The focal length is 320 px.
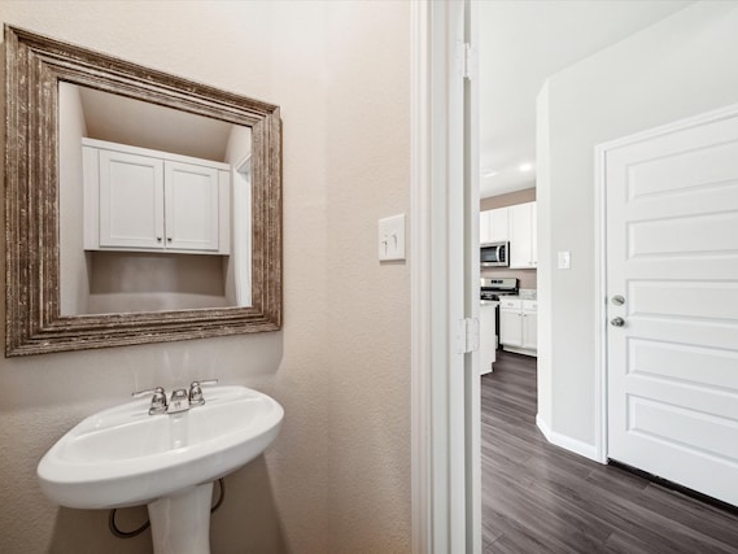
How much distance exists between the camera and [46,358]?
2.93ft

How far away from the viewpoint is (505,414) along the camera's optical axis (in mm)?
2739

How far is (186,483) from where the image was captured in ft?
2.40

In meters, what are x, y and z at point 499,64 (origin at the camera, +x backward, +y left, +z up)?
(-2.23, -0.92, 1.49)

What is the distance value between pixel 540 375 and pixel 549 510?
3.57 ft

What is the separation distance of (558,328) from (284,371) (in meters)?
1.98

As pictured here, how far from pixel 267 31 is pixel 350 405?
1370 millimetres

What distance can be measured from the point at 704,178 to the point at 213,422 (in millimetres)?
2492

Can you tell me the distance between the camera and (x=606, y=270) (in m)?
1.99

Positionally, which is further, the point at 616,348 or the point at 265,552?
the point at 616,348

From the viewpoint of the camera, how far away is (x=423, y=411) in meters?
0.79

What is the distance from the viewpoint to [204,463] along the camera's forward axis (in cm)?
73

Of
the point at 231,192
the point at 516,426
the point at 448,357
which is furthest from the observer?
the point at 516,426

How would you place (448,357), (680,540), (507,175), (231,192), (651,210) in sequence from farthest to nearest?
(507,175)
(651,210)
(680,540)
(231,192)
(448,357)

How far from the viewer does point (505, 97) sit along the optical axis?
2.66 meters

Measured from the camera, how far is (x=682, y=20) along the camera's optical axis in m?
1.66

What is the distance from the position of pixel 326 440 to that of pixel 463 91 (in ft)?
4.19

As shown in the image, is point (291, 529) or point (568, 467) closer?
point (291, 529)

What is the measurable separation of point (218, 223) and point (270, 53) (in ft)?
2.15

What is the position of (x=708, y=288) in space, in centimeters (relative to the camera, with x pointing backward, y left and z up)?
(-161, -177, -6)

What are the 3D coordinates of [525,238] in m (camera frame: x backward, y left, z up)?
(-4.90, -2.44, 0.60)

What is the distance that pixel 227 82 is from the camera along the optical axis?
1.13 m

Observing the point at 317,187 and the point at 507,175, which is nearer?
the point at 317,187
